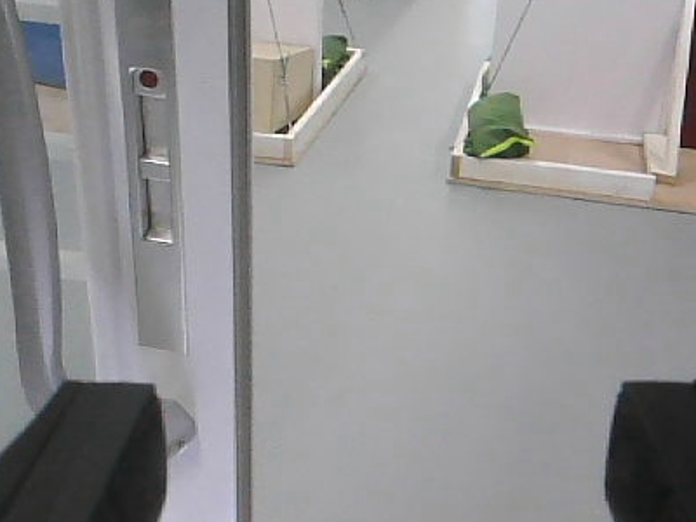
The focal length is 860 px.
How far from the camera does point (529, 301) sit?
6.962 ft

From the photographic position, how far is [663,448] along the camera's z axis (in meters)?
0.102

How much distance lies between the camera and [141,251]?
0.427 m

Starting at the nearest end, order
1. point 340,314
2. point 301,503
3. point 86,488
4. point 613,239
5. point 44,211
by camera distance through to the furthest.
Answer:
point 86,488
point 44,211
point 301,503
point 340,314
point 613,239

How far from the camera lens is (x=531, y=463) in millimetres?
1604

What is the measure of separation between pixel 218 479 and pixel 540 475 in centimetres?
118.7

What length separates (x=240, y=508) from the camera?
1.656 feet

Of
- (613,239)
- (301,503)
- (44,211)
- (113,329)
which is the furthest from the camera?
(613,239)

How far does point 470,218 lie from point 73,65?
218.9cm

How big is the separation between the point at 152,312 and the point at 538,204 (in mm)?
2296

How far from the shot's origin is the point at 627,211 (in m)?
2.616

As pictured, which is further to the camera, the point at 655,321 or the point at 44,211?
the point at 655,321

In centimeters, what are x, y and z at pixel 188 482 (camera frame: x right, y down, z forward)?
(-8.9, 12.5, 50.4)

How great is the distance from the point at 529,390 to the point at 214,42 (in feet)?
5.056

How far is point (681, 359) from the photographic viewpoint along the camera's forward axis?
6.311ft

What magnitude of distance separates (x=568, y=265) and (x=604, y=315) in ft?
0.815

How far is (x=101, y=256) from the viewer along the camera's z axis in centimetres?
43.6

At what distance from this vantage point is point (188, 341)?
452 mm

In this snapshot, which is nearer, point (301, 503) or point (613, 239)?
point (301, 503)

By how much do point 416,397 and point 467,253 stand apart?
0.667m

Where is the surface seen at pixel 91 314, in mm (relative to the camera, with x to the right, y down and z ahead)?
(-131, 27, 454)

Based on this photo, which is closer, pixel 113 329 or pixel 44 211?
pixel 44 211

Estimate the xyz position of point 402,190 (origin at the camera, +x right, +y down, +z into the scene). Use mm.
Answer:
(171, -220, 2682)
